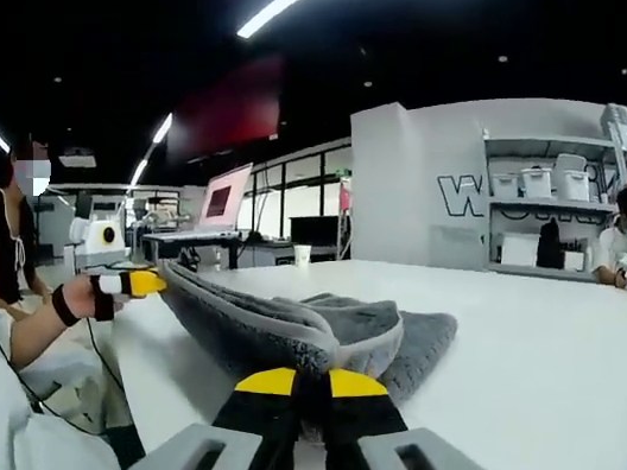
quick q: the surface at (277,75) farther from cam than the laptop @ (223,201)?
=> no
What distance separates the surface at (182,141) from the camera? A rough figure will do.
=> 0.91 m
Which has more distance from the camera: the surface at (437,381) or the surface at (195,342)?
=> the surface at (195,342)
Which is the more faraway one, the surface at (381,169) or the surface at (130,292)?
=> the surface at (381,169)
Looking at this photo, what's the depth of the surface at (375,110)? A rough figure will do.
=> 2.90 m
